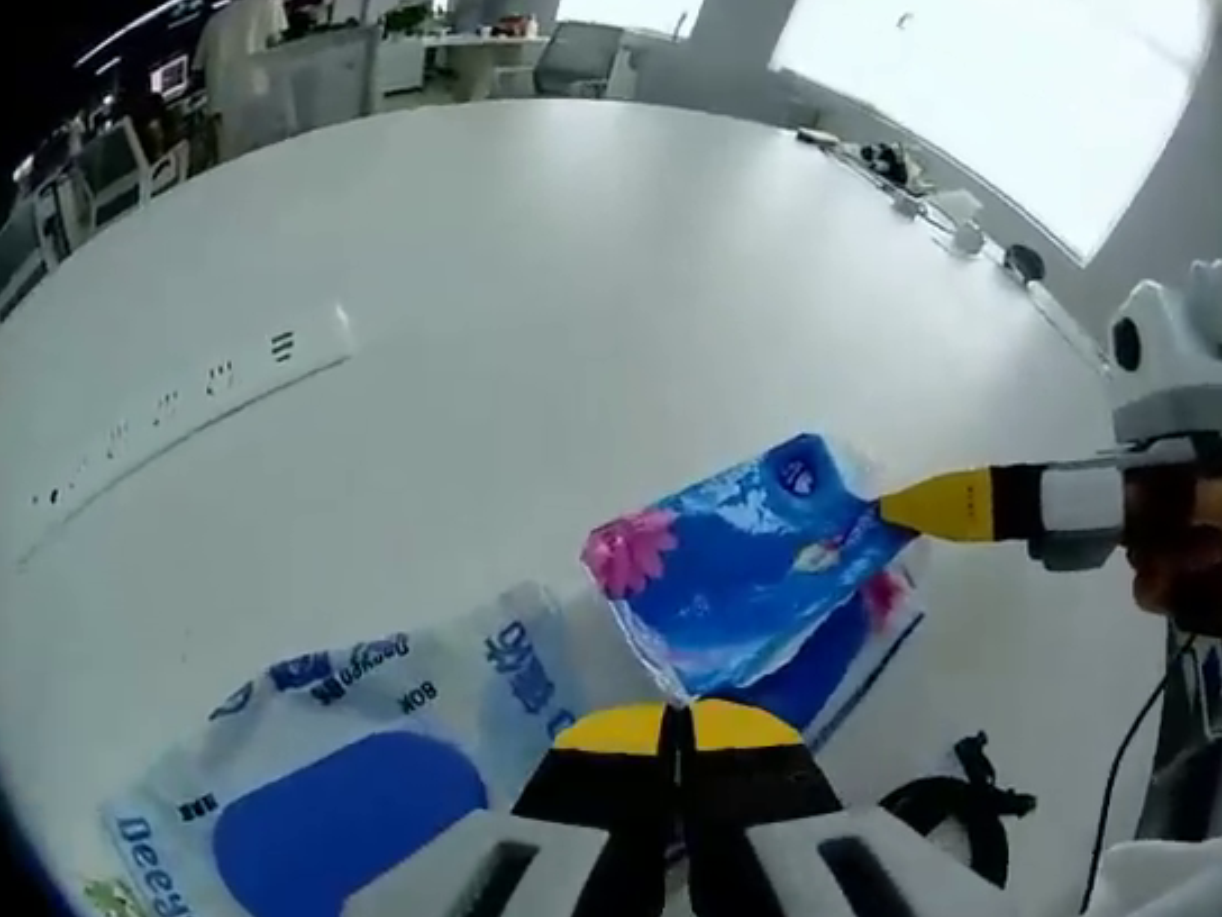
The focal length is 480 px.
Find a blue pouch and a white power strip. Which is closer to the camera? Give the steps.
Blue pouch: at (719, 578), depth: about 15.1 cm
White power strip: at (306, 342), depth: about 18.9 cm
Depths: 15.1 < 18.9
Closer: blue pouch
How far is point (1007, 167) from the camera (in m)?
1.230
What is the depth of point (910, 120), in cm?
140.3
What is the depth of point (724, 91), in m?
1.079
